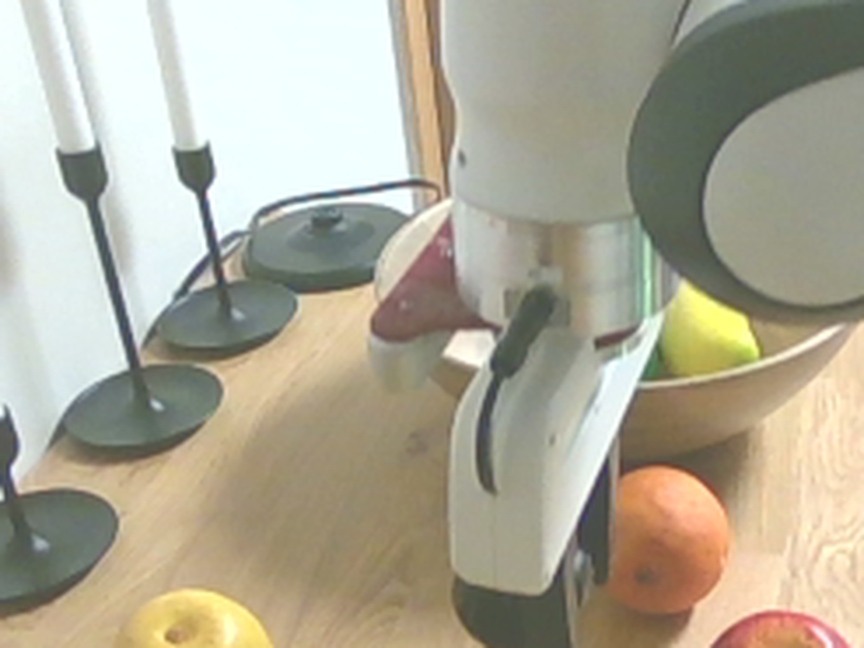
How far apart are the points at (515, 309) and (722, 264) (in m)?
0.134
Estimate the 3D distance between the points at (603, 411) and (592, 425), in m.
0.016
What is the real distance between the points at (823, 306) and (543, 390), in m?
0.124
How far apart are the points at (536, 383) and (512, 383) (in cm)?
1.3
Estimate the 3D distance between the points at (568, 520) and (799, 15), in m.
0.223
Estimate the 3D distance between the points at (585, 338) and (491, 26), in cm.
12.2
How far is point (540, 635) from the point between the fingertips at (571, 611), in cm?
3.4
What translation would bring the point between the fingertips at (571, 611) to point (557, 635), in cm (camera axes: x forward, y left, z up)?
-3.4, 0.6, -0.4
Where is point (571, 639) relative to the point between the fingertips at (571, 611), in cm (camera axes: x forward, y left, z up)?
-3.5, 0.0, -0.5
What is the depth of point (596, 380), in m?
0.542
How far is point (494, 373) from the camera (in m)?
0.462
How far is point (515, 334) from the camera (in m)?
0.479
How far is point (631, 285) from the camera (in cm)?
49.9
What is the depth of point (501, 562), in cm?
49.0
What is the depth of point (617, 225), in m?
0.483
